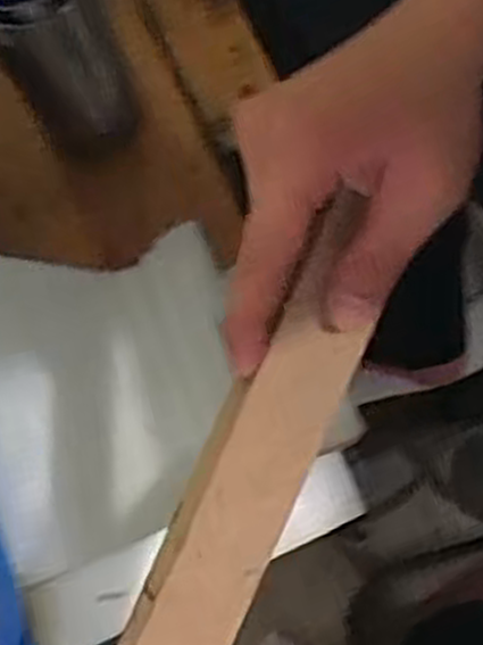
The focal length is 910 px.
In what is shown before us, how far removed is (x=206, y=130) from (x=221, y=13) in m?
0.103

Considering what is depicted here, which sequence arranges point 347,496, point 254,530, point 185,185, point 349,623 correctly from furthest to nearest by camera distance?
point 349,623
point 185,185
point 347,496
point 254,530

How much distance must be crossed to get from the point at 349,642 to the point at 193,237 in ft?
1.647

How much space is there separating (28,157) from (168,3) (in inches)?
6.76

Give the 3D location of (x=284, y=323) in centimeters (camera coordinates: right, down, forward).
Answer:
(1.6, 0.0, 33.6)

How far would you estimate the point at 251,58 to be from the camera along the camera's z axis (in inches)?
28.82

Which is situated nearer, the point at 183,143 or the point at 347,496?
the point at 347,496

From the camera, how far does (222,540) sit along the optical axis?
1.173 ft

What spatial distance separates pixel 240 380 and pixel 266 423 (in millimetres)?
20

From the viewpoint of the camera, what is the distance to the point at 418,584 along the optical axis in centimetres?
87.3

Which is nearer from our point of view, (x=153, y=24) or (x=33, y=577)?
(x=33, y=577)

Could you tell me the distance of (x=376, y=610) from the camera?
94.3 centimetres

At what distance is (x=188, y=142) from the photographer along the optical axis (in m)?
0.710

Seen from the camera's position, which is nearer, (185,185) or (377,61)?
(377,61)

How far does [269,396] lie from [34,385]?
0.225m

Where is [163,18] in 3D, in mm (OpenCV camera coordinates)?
(-64, -245, 720)

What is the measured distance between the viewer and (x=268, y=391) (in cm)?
34.2

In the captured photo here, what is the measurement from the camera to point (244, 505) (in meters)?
0.354

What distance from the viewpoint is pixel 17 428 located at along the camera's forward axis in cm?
51.6

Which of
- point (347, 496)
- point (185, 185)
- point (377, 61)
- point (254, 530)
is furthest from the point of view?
point (185, 185)

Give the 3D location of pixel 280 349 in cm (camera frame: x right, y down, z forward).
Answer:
(1.5, 1.0, 33.9)

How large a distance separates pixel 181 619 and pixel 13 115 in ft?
1.495

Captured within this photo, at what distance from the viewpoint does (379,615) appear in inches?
37.08
